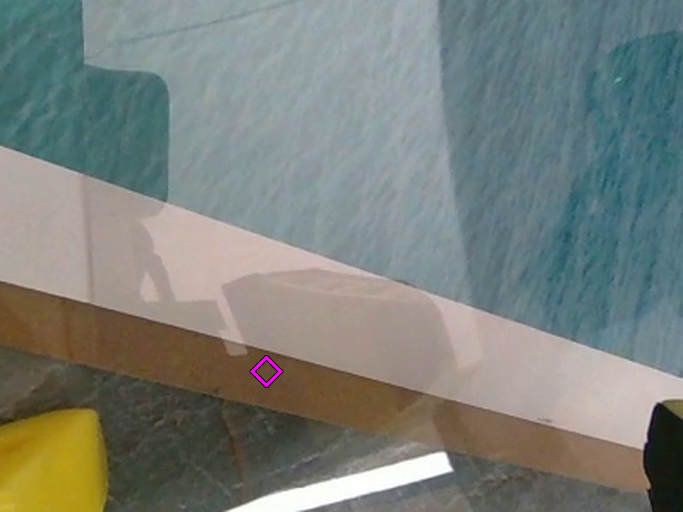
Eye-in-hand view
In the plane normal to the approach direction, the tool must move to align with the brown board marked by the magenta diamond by 0.018 m left and 0.003 m up.
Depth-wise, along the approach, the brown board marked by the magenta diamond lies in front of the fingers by 0.010 m.
